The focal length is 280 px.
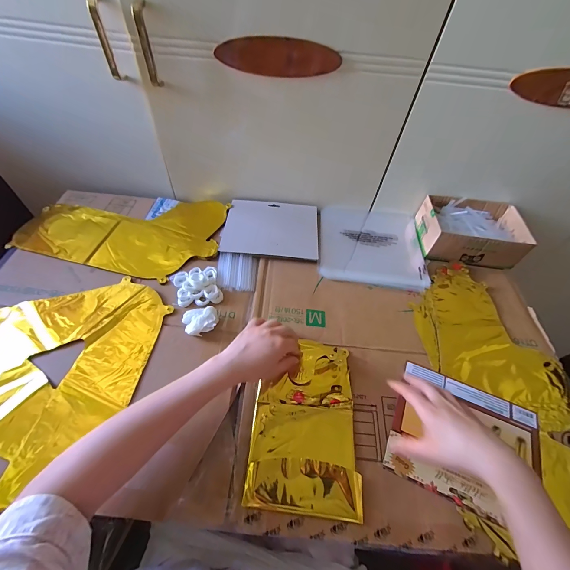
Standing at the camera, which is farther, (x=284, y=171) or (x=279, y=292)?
(x=284, y=171)

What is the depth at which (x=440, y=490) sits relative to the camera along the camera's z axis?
0.357 metres

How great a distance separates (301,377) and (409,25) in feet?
2.380

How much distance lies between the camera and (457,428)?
311 millimetres

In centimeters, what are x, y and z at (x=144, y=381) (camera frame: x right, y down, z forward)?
(-20.7, 14.2, 40.2)

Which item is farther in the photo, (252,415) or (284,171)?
(284,171)

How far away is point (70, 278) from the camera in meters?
0.499

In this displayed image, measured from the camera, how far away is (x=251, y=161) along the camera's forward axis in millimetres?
645

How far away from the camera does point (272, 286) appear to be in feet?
1.733

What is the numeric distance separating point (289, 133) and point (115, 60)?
12.99 inches

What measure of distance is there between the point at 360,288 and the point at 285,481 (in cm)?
34.4

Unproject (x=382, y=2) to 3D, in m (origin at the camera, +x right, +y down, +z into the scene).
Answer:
(0.190, -0.554, 0.591)

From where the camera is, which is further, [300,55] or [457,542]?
[300,55]

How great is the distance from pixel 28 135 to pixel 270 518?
110.1 centimetres

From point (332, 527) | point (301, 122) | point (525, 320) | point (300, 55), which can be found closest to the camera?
point (332, 527)

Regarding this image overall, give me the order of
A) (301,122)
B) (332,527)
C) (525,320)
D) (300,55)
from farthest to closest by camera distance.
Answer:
(301,122) > (525,320) > (300,55) > (332,527)

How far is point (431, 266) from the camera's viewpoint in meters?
0.597

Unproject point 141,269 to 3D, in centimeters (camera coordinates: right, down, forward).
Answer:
(-27.0, -2.8, 52.2)

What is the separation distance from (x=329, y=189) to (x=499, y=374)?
500 millimetres

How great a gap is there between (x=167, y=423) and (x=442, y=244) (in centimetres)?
56.6

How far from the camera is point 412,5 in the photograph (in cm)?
58.7

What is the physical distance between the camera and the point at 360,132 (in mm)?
628

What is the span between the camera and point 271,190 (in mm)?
693
